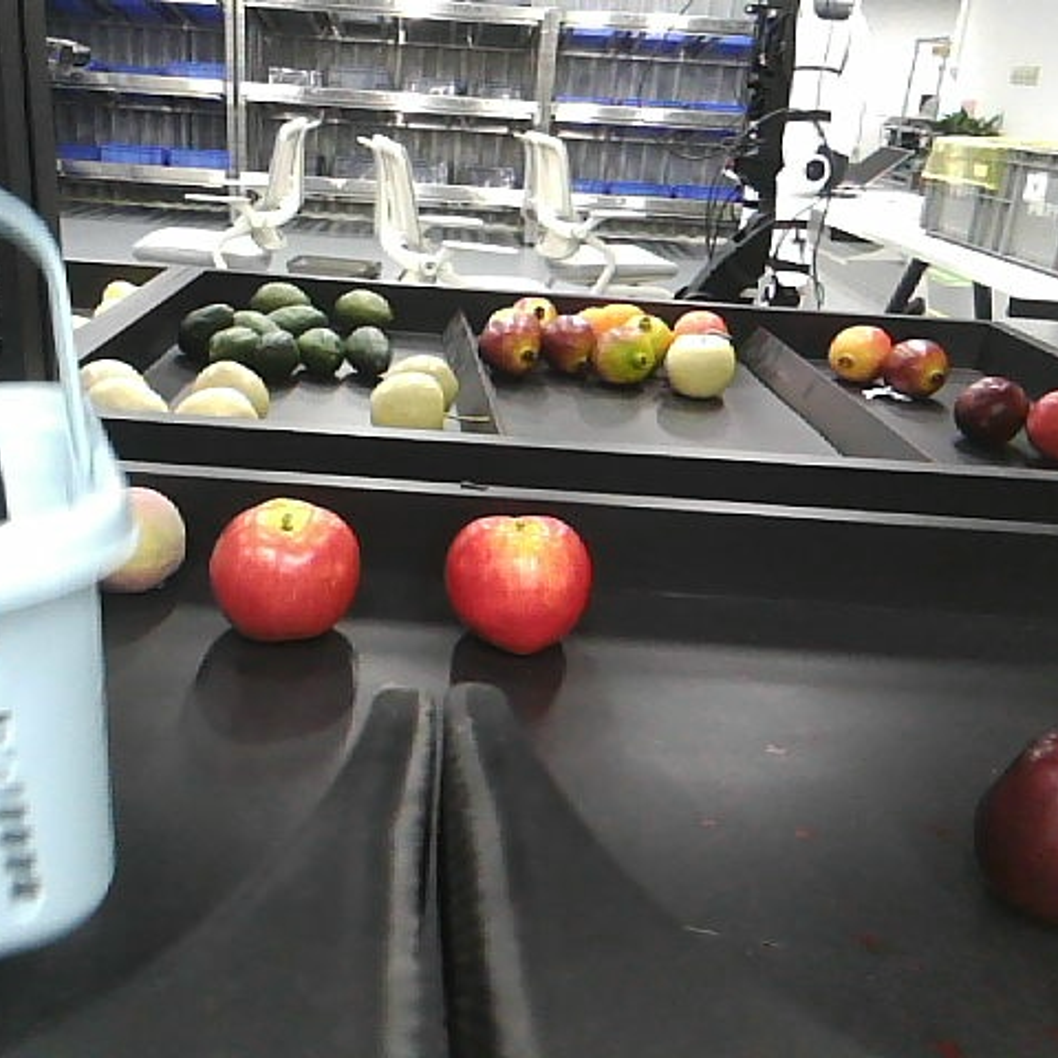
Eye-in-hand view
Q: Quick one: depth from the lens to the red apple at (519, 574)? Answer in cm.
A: Estimated at 69.8 centimeters.
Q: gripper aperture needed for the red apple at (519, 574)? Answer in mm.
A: Close to 95 millimeters.
